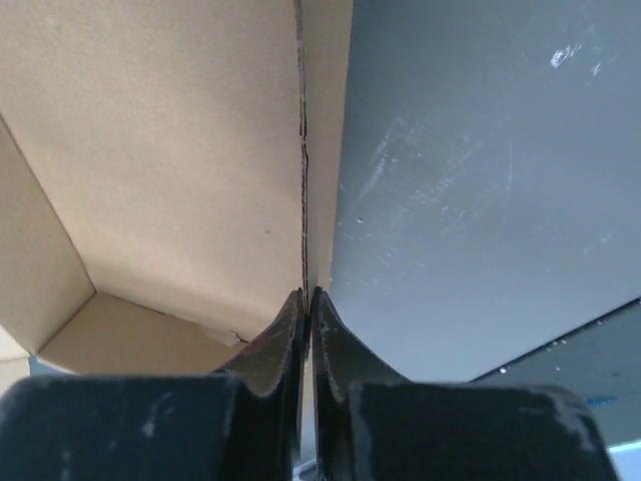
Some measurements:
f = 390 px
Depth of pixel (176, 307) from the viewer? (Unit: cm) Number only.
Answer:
28.0
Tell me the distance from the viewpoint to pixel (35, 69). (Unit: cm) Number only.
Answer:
17.8
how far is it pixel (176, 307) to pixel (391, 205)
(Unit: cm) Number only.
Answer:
17.3
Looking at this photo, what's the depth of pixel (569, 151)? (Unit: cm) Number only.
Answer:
15.3
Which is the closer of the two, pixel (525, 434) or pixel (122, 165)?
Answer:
pixel (525, 434)
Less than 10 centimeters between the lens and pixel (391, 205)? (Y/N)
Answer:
N
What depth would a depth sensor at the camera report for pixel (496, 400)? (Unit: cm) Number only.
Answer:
3.2
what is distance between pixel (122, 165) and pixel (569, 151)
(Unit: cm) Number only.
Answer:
20.7
